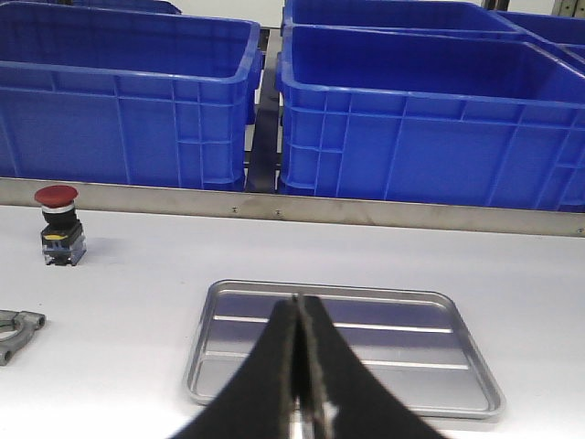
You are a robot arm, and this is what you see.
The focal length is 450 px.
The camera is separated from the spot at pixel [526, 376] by 37.2 cm.
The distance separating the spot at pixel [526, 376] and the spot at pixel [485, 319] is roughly 7.1 cm.
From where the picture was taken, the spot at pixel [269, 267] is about 49.2 cm away.
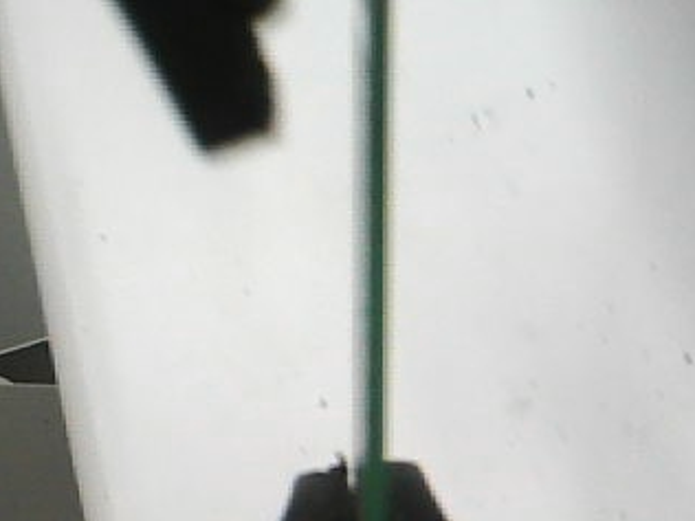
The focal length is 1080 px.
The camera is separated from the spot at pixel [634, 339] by 27.0 cm.
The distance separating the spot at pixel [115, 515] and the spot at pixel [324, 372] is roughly 6.2 cm.
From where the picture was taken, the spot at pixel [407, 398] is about 27.0 cm away.
